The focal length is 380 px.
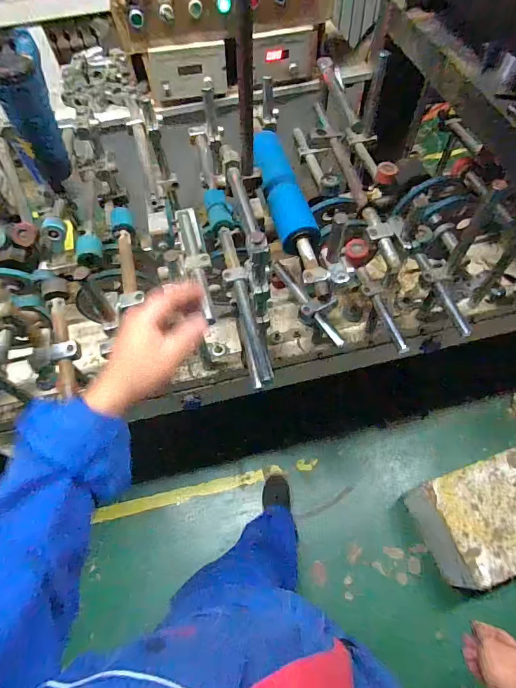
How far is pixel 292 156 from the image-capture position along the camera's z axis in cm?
111.6

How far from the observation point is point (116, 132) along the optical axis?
3.057 ft

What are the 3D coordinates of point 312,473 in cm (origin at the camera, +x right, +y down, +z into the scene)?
(21.4, 50.9, 153.9)

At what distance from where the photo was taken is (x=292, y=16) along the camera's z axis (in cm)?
86.9

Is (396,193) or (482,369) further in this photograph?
(482,369)

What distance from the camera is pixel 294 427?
62.84 inches

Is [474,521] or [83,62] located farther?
[474,521]

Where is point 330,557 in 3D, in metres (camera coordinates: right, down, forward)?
(0.265, 0.777, 1.433)

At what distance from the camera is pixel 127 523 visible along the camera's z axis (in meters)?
1.440

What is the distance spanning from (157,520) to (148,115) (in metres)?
1.339

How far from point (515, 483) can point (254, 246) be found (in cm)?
117.6

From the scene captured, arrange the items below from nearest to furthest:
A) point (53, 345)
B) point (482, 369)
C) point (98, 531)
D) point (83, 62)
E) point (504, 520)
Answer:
1. point (53, 345)
2. point (83, 62)
3. point (504, 520)
4. point (98, 531)
5. point (482, 369)

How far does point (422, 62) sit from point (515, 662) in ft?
3.691

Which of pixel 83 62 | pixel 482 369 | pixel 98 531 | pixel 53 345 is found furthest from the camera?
pixel 482 369

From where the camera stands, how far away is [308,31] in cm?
89.9

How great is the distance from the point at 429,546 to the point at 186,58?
162.5cm

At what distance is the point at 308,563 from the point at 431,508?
49.6 centimetres

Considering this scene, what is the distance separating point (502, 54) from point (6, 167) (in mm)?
996

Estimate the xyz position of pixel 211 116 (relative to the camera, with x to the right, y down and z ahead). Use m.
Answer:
(-0.112, -0.551, 0.911)

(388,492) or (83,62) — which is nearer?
(83,62)

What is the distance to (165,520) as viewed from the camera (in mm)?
1463

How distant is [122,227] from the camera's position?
2.628ft

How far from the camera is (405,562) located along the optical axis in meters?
1.379
